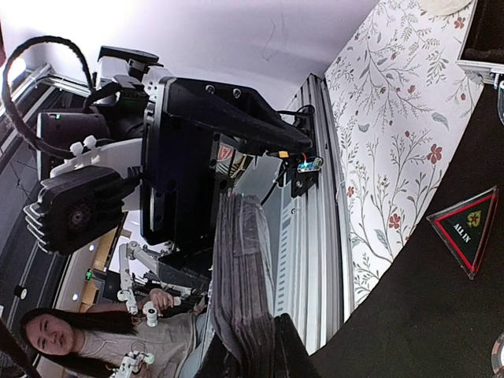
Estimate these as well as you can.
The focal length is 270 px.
Operator: My fingers vs the red-edged black triangle near (462,224): how far apart, left to right (cm)? Just the number. Use signs: + is left.
Robot: -16.0
Operator: What's the camera depth reading for the red-edged black triangle near (462,224) (cm)? Just the number.
Robot: 16.2
